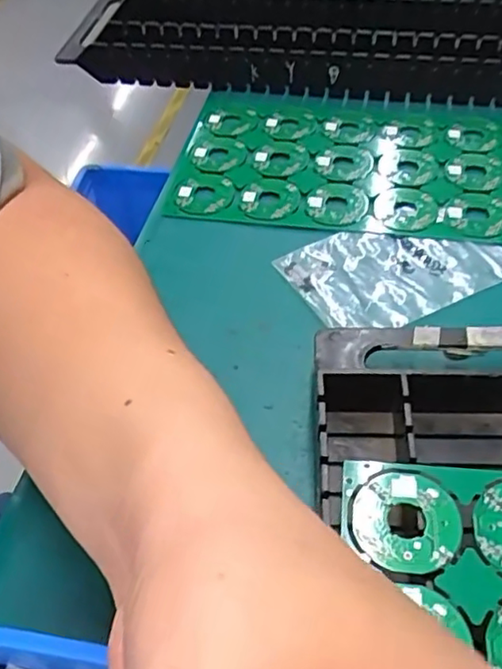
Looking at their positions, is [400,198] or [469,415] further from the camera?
[400,198]

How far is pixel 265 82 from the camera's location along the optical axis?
49.9 cm

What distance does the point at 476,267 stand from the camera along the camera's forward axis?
363 millimetres

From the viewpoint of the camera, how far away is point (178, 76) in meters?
0.505

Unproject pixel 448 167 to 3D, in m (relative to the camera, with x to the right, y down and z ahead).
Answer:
(0.131, -0.110, 0.423)

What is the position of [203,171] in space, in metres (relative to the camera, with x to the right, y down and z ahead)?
(-0.033, -0.112, 0.441)

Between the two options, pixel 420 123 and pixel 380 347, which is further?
pixel 420 123

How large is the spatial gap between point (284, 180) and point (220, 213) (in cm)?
5.2

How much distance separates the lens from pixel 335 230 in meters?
0.398

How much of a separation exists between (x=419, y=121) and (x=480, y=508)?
1.047ft

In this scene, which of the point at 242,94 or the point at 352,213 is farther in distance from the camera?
the point at 242,94

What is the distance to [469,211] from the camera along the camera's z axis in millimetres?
392

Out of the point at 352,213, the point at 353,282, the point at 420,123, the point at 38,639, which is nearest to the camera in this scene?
the point at 38,639

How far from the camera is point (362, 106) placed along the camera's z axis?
18.69 inches

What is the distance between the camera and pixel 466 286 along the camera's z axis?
35.6cm

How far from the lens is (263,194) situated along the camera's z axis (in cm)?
41.8

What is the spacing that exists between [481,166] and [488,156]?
0.011 m

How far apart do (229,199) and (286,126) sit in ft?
0.299

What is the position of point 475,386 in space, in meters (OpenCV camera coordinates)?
(0.100, 0.023, 0.283)

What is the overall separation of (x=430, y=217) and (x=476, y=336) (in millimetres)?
115

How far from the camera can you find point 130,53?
1.670 ft

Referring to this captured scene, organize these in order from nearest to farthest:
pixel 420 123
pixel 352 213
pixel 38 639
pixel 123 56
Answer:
pixel 38 639
pixel 352 213
pixel 420 123
pixel 123 56

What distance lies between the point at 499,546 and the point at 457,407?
8.3 centimetres
